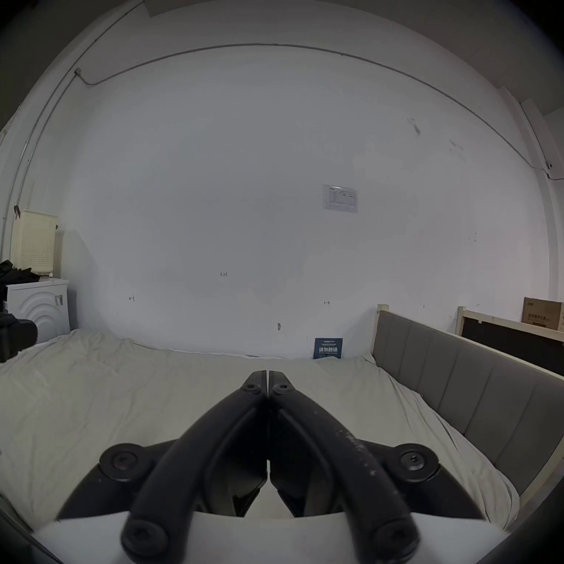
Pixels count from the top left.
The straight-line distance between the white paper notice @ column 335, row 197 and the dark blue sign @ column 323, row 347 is 93.0 centimetres.
